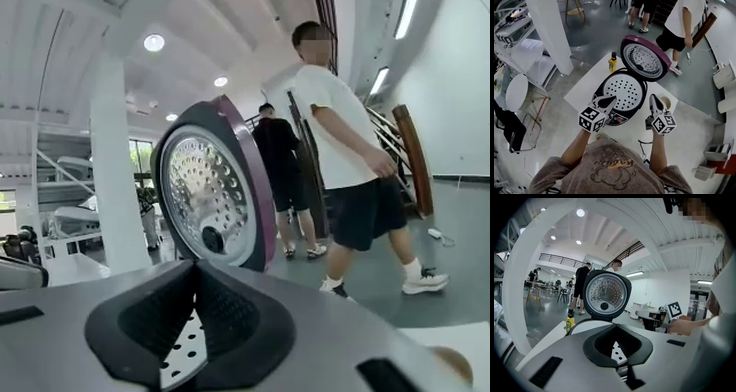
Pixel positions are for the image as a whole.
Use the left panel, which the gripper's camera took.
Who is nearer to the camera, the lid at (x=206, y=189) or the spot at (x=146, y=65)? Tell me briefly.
The lid at (x=206, y=189) is nearer.
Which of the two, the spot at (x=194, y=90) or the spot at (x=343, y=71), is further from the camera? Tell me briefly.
The spot at (x=194, y=90) is further away.
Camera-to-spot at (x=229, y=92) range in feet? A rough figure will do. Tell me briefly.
It's about 22 ft away.
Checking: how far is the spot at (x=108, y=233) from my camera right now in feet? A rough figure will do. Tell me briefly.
About 3 ft from the camera.
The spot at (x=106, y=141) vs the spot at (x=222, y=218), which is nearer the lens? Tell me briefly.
The spot at (x=222, y=218) is closer to the camera.
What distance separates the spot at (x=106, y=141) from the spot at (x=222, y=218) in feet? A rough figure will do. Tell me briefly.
Roughly 4 ft.
